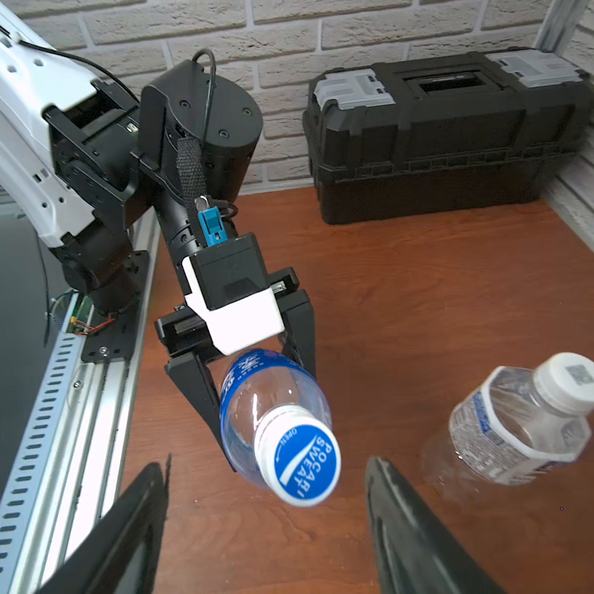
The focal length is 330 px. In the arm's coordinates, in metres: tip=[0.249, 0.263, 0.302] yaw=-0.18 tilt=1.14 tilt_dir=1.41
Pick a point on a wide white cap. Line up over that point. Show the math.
Wide white cap: pixel (571, 382)
Going straight down, the gripper lands at: (276, 501)
Gap right in the image ≈ 0.168 m
Gap up in the image ≈ 0.062 m
Image right, in the arm's axes = (cos(yaw), sin(yaw)) = (cos(-0.18), sin(-0.18)) = (0.984, -0.179)
Image up, in the arm's axes = (-sin(yaw), cos(yaw)) = (0.179, 0.984)
Move = gap right × image right + gap up × image up = 0.168 × (0.984, -0.179) + 0.062 × (0.179, 0.984) = (0.176, 0.031) m
New position = tip + move = (0.249, 0.263) + (0.176, 0.031) = (0.425, 0.294) m
Length of the move = √(0.176² + 0.031²) = 0.179 m
Lined up to begin with (within 0.02 m)? 0.179 ≥ 0.02, so no
